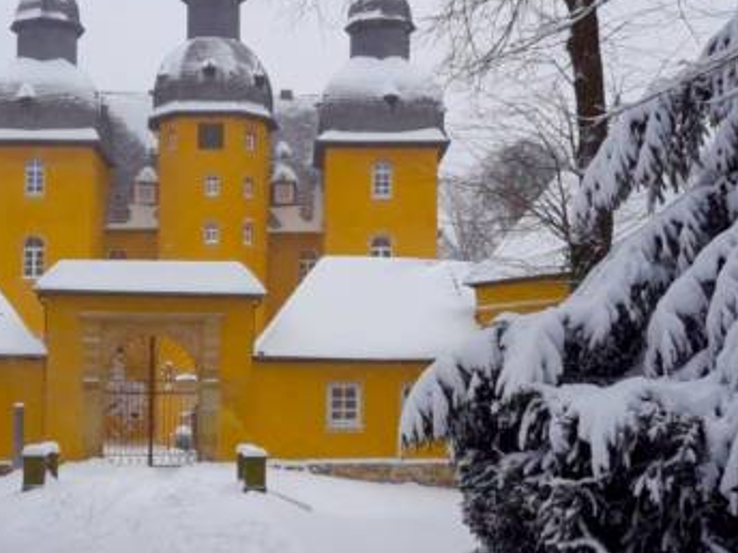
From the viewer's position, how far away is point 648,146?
6.69 metres

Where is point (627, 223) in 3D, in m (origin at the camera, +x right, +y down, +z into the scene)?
(2.58, -0.52, 11.13)

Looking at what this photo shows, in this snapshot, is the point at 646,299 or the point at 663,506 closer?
the point at 663,506

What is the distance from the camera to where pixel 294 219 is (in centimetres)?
3792

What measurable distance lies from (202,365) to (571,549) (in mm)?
17259

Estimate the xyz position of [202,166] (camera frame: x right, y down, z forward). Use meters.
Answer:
(-5.45, -3.61, 34.84)

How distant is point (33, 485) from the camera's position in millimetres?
17394

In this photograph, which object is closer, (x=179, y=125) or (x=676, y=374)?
(x=676, y=374)

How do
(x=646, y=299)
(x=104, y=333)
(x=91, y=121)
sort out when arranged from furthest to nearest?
1. (x=91, y=121)
2. (x=104, y=333)
3. (x=646, y=299)

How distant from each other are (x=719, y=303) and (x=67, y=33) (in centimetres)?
3289

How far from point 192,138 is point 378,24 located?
736 cm

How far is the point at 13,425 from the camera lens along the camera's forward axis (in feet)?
73.6

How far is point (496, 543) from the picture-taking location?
7.55 metres

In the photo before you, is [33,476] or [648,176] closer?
[648,176]

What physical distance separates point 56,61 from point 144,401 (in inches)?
477

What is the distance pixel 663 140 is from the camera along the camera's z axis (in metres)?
6.70

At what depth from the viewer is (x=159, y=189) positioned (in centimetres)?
3618

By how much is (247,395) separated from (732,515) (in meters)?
18.7

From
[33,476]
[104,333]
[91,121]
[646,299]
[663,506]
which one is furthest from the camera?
[91,121]

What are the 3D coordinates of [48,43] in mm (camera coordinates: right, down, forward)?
(-10585, -7681, 34901)

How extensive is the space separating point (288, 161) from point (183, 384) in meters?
12.7

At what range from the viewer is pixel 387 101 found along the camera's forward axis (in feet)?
117

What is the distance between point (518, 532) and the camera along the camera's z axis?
7320 millimetres
